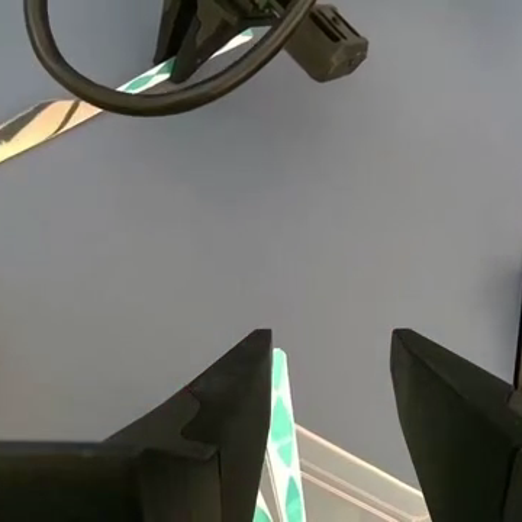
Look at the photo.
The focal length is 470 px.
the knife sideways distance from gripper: left: 14.6 centimeters
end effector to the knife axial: 18.9 centimeters
